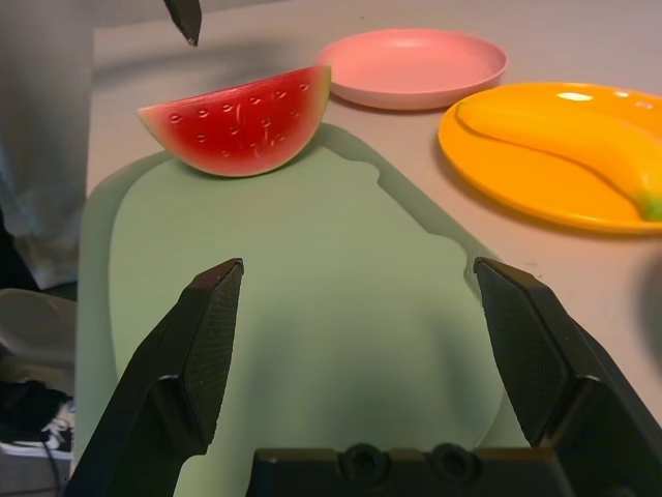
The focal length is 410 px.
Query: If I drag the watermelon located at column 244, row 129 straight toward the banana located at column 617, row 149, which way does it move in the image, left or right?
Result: right
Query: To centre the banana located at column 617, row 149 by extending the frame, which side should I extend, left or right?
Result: right
